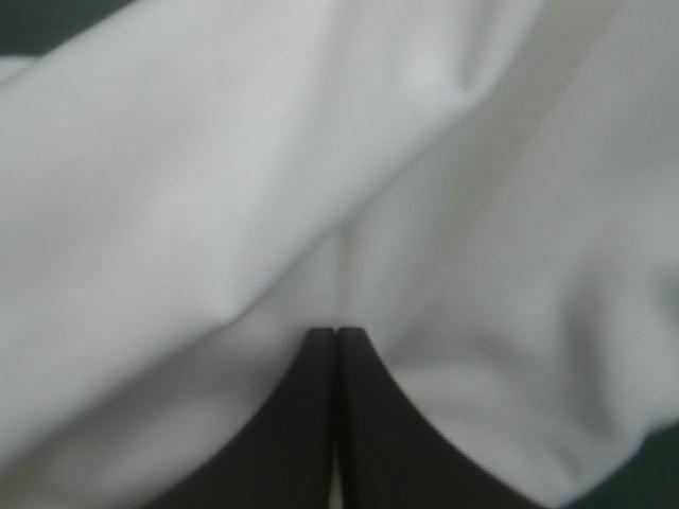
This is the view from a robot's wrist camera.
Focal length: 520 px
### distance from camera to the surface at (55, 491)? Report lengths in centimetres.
~11.5 centimetres

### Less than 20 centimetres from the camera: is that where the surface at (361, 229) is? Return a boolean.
true

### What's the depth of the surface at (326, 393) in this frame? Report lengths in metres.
~0.088 metres

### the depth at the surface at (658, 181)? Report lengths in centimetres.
~13.8 centimetres

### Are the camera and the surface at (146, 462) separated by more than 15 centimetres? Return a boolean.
false

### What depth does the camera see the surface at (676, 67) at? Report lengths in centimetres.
~13.5 centimetres

